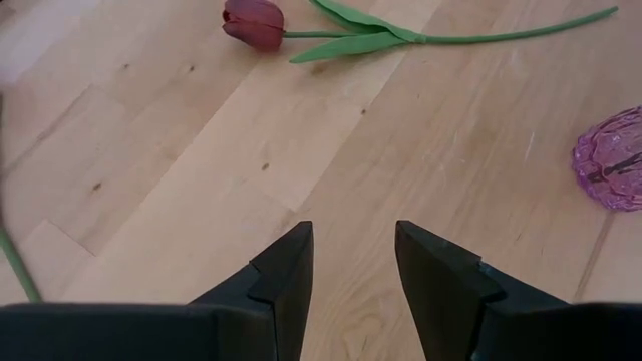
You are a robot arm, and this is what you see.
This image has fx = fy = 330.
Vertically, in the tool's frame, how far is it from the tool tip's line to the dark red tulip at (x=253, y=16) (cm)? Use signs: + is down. -9.1
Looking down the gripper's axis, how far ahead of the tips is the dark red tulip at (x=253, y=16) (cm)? 17.8
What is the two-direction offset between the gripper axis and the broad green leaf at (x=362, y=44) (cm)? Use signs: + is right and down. [2.0, -7.2]
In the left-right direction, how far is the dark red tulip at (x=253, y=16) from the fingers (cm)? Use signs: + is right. -6.4
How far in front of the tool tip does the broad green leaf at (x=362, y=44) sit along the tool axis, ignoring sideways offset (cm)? 18.7
